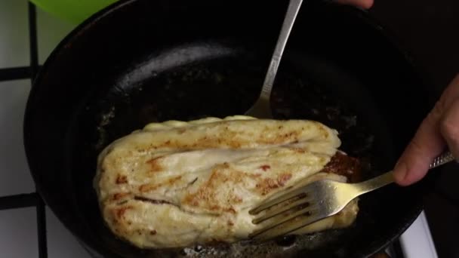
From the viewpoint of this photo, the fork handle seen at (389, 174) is 51.6 centimetres away.
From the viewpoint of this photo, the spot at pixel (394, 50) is 59.0 centimetres away.
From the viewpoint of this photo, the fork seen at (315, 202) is 51.4 centimetres away.
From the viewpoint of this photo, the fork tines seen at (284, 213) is 51.9 centimetres away.
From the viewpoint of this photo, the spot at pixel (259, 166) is 52.7 centimetres away.
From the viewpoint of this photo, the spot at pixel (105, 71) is 61.4 centimetres away.
